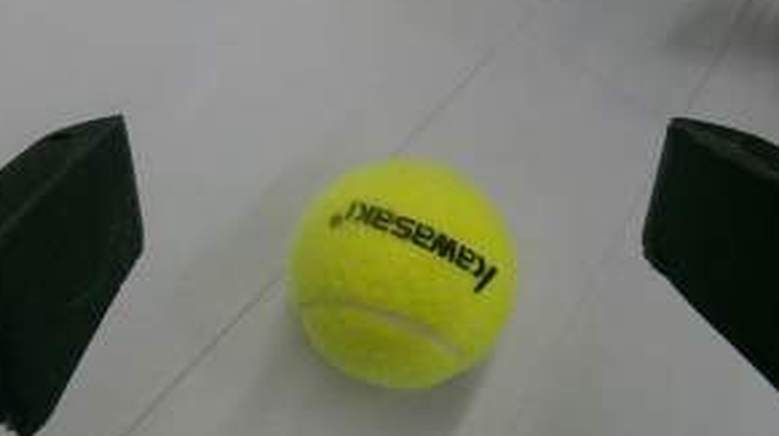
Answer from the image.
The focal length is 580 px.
Width of the tennis ball seen at [400, 263] please. Answer in cm.
Answer: 6.0 centimeters
